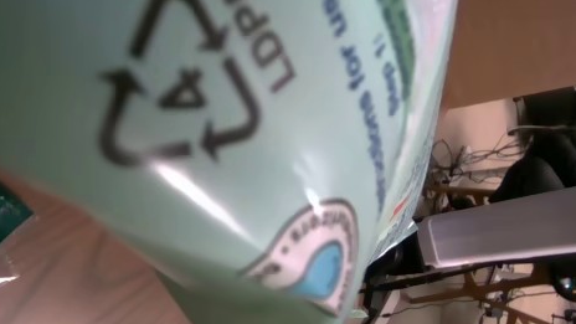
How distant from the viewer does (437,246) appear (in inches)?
16.84

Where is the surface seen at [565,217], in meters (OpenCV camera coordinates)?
(0.238, 0.048, 0.350)

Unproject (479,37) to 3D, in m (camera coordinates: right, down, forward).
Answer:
(0.350, -0.226, 0.753)

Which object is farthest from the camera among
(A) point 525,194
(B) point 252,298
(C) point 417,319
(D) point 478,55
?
(C) point 417,319

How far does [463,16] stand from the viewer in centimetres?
74.5

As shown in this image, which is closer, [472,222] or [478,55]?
[472,222]

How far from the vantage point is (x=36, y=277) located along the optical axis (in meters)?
0.340

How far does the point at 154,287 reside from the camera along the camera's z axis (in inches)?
16.11

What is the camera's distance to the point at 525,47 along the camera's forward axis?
717 mm

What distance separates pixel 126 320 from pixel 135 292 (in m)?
0.028

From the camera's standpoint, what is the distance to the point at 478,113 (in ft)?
8.971

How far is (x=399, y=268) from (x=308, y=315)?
421 millimetres

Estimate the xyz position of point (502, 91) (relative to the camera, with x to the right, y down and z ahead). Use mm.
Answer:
(412, -136, 791)

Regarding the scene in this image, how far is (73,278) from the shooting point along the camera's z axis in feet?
1.182

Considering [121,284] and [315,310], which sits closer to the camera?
[315,310]

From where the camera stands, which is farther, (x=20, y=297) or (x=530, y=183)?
(x=530, y=183)

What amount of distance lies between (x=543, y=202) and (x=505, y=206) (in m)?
0.032

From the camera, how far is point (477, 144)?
8.652 ft

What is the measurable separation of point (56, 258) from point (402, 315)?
1.736 m

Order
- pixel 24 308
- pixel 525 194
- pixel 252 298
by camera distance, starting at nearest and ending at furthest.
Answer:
pixel 252 298, pixel 24 308, pixel 525 194

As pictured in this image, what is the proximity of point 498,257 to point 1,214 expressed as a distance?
444 mm

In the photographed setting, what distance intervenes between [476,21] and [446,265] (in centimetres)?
50.6

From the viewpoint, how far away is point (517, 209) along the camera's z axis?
1.244ft
